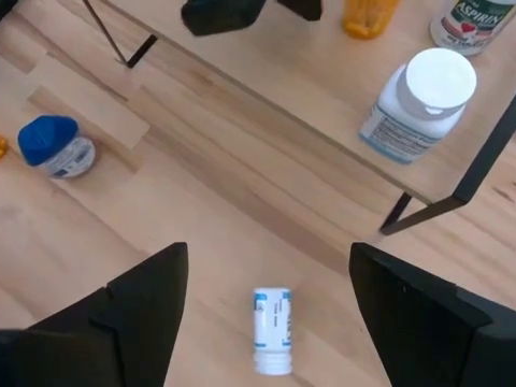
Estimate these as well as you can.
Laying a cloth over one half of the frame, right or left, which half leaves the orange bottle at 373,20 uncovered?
left
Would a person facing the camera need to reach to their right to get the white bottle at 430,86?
no
